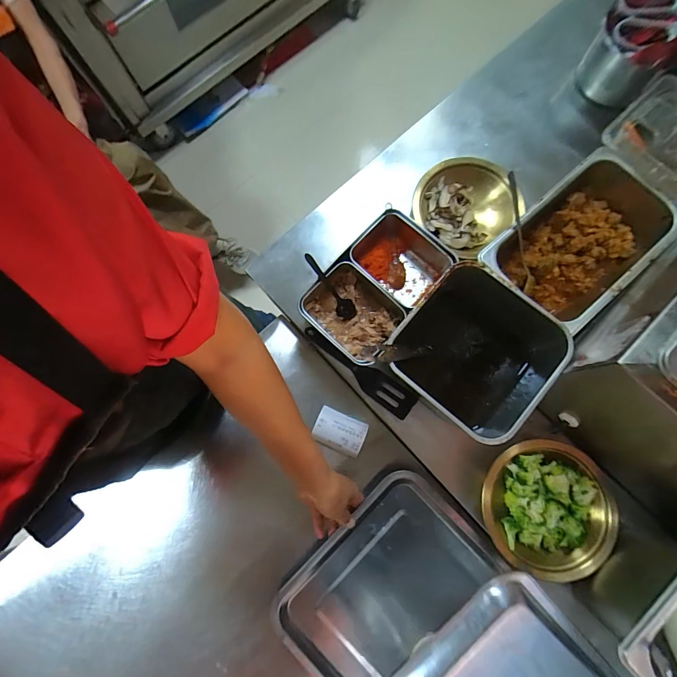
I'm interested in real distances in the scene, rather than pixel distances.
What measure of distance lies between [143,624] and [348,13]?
2.27 meters

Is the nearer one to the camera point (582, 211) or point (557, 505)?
point (557, 505)

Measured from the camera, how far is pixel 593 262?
512 mm

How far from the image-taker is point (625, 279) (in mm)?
464

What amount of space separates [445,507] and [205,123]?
1.77m

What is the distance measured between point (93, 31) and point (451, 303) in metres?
1.41

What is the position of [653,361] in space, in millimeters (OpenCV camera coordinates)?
(290, 22, 324)

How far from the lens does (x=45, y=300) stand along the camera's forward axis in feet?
0.61

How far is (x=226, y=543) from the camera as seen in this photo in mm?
539

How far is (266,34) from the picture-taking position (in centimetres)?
164.6

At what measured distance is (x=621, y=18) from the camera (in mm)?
550

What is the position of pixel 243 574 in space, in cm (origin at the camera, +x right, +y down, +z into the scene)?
(-14.4, 35.7, 53.1)

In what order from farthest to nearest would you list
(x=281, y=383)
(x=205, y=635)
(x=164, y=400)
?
1. (x=205, y=635)
2. (x=164, y=400)
3. (x=281, y=383)

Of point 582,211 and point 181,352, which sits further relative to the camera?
point 582,211

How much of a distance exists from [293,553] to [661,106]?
867 millimetres

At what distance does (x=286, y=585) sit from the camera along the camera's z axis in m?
0.49

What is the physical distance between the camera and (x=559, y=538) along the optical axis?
0.46 m

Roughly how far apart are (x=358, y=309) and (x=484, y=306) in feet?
0.61

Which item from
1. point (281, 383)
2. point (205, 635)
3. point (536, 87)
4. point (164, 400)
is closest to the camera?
point (281, 383)

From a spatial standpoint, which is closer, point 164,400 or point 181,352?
point 181,352

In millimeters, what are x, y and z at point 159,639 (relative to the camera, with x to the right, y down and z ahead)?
(-259, 436, 508)

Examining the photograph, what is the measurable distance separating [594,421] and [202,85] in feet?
6.87

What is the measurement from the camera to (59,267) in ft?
0.59
